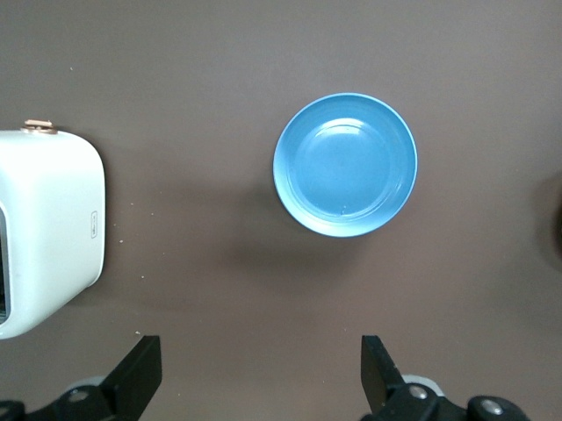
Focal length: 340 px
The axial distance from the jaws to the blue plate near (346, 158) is 32.9 centimetres.
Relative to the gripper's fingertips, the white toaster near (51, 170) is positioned 24.7 centimetres to the left, 9.2 centimetres up and 21.7 centimetres forward.
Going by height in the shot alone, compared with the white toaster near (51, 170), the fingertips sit lower.
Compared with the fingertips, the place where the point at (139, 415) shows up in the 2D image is lower.
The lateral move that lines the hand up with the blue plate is 9.8 centimetres to the right.
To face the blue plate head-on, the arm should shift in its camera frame up.
